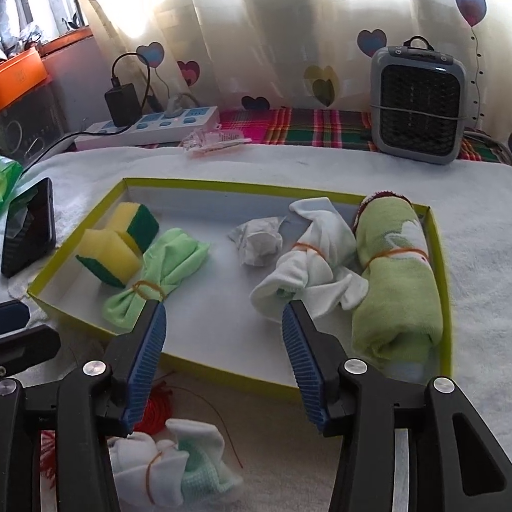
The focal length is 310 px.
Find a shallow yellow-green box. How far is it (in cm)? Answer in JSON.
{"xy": [224, 373], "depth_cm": 14.1}
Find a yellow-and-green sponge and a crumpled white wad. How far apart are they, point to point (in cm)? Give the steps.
Yellow-and-green sponge: at (118, 245), depth ≈ 21.7 cm
Crumpled white wad: at (259, 240), depth ≈ 21.3 cm
Offset in the image plane ≈ 10.1 cm
Depth offset = 21.7 − 21.3 = 0.4 cm
Straight-line distance = √(offset in the image plane² + depth offset²) = √(10.1² + 0.4²) = 10.1 cm
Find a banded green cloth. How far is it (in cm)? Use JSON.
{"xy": [158, 280], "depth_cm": 20.6}
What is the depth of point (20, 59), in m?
0.421
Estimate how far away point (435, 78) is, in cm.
23.9
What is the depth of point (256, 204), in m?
0.253
